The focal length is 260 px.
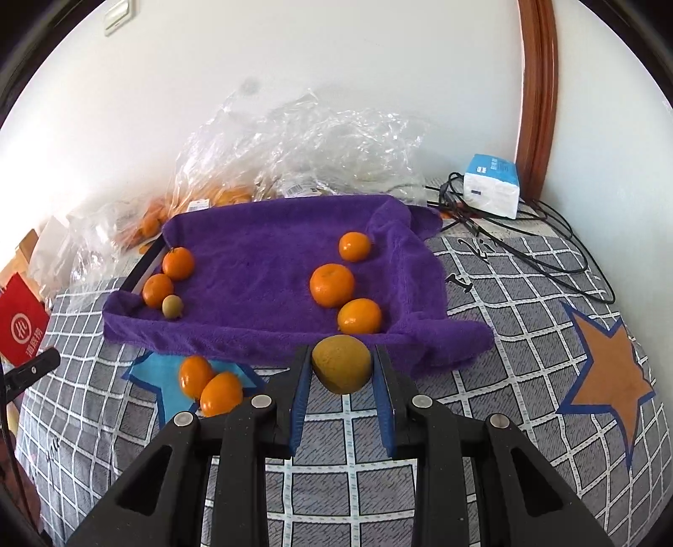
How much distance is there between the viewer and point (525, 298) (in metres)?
0.215

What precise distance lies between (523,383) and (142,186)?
699mm

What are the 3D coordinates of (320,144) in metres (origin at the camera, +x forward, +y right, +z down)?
(0.351, -0.032, -0.216)

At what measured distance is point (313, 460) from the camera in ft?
0.472

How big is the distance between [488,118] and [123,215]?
0.708 m

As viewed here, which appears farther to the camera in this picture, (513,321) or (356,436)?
(513,321)

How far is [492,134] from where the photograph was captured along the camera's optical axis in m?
0.387

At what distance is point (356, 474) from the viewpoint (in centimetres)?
13.5

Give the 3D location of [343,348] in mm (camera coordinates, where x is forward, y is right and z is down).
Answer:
(107, 1, 26)

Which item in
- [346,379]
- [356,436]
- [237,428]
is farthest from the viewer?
[356,436]

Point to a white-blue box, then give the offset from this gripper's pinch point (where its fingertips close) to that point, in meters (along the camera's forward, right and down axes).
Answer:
[491, 184], offset (0.178, 0.214, -0.183)

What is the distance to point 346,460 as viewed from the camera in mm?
142

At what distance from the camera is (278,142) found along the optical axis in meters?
0.365

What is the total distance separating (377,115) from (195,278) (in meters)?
0.318

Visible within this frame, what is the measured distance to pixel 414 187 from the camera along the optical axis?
1.166 feet

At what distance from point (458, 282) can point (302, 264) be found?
16.2 cm

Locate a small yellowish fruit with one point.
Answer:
(172,306)

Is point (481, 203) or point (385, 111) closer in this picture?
point (481, 203)

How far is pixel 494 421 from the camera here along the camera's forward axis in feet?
0.206

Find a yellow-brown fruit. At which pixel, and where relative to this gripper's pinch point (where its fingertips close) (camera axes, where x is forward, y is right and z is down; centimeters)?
(341,364), offset (-2.6, -0.1, -0.5)
